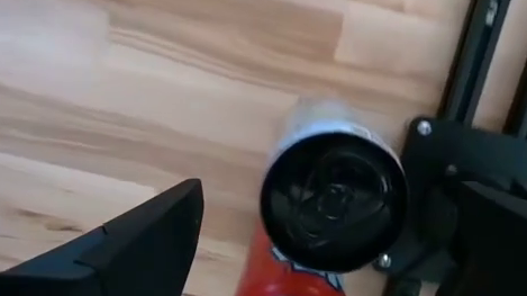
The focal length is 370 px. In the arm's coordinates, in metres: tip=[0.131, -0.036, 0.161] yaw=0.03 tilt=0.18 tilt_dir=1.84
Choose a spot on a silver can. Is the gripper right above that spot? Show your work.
Silver can: pixel (333, 199)
Where the gripper would land: (337, 172)
Gap right in the picture ≈ -0.001 m
Gap up in the picture ≈ -0.010 m
Picture right, in the arm's axes = (cos(yaw), sin(yaw)) = (cos(0.03), sin(0.03)) = (1.000, 0.030)
Picture up, in the arm's axes = (-sin(yaw), cos(yaw)) = (-0.030, 1.000)
Move = gap right × picture right + gap up × picture up = -0.001 × (1.000, 0.030) + (-0.010) × (-0.030, 1.000) = (-0.001, -0.010) m
Goal = tip + move = (0.131, -0.036) + (-0.001, -0.010) = (0.130, -0.046) m
Length of the move = √((-0.001)² + (-0.010)²) = 0.010 m
Lined up (within 0.02 m)? 0.010 < 0.02, so yes
